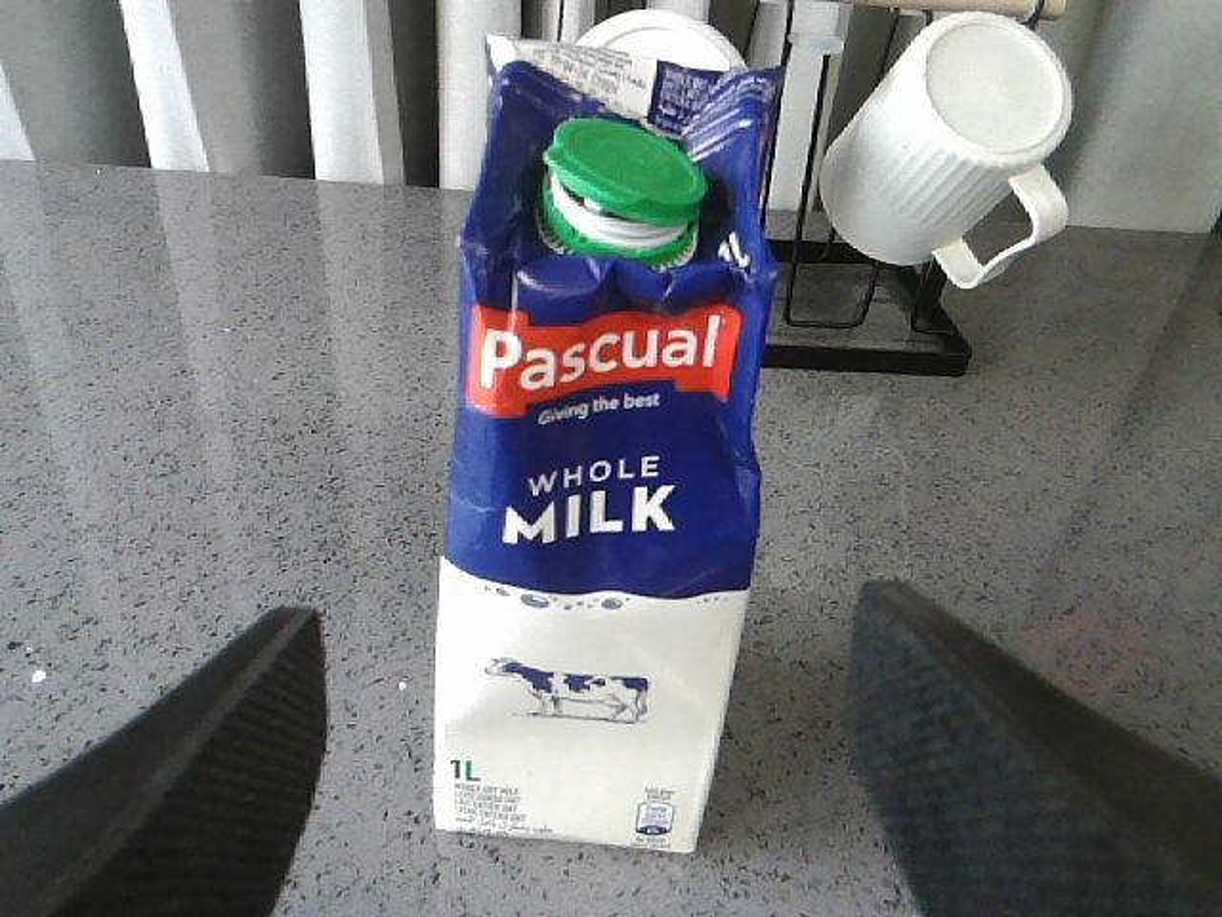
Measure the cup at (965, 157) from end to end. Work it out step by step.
True size ≈ 10.1 cm
Edges: (876, 86), (1059, 231)
Apparent size = sqrt((1059 - 876)^2 + (231 - 86)^2) = 233 px
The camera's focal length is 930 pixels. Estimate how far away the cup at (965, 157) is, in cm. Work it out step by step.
Distance = focal length * true size / apparent size = 930 * 10.1 / 233 = 40.3 cm
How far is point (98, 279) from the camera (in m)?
0.504
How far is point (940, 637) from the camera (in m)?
0.093
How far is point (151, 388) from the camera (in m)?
0.428
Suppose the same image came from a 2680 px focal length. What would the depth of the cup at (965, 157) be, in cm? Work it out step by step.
Distance = focal length * true size / apparent size = 2680 * 10.1 / 233 = 116.2 cm
